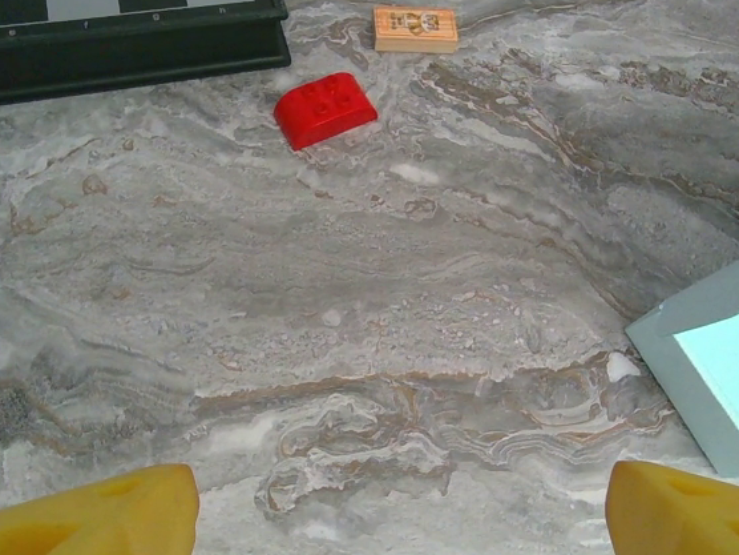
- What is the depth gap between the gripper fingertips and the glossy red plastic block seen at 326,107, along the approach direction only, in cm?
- That'd be 28.6 centimeters.
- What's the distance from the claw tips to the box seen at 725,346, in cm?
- Estimated at 32.0 centimeters.
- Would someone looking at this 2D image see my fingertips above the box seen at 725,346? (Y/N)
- N.
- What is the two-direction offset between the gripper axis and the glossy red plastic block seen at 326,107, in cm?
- Move the gripper 4.8 centimeters left and 3.8 centimeters up.
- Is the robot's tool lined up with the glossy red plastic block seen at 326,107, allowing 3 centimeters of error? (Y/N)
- N
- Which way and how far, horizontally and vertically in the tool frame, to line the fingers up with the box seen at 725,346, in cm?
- In the gripper's frame, pointing the fingers straight at the box seen at 725,346 calls for a shift of 20.9 centimeters right and 10.0 centimeters down.
